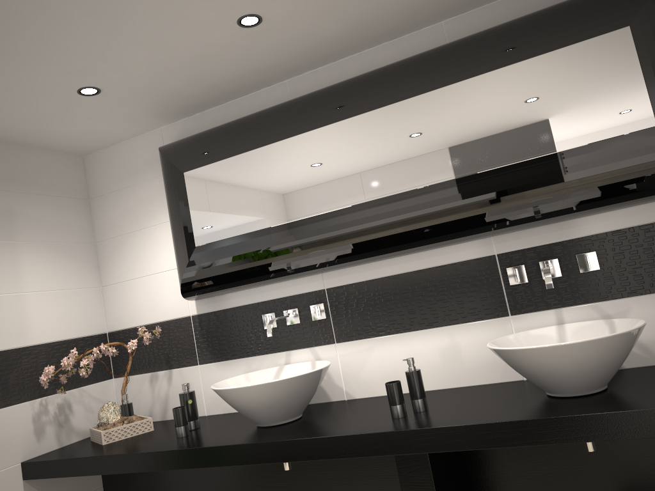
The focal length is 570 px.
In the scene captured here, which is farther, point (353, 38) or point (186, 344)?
point (186, 344)

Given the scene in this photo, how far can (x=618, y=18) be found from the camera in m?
2.14

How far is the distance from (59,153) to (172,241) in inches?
36.1

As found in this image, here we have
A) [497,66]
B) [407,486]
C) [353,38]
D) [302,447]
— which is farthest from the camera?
[353,38]

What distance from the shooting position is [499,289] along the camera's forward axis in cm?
252

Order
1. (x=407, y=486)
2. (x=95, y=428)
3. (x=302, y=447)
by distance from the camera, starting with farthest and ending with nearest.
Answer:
(x=95, y=428) → (x=302, y=447) → (x=407, y=486)

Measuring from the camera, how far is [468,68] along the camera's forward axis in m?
2.36

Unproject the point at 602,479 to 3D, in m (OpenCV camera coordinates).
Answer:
(1.05, 0.96, 2.16)

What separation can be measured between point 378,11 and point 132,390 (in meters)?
2.52

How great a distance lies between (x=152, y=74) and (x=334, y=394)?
178 centimetres

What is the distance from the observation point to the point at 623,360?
196 centimetres

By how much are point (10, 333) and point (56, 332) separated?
0.90 feet

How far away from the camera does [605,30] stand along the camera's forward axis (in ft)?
7.06

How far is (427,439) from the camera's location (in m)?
1.97

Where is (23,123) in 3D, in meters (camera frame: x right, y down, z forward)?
(-1.57, -0.54, 2.92)

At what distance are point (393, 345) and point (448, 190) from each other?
82cm

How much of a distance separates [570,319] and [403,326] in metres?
0.74

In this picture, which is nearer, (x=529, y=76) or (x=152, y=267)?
(x=529, y=76)

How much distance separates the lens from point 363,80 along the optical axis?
2.60 metres

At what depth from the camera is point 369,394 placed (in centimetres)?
275

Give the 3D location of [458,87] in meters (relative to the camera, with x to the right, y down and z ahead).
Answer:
(0.55, -0.58, 2.37)

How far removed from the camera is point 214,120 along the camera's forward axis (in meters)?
3.20
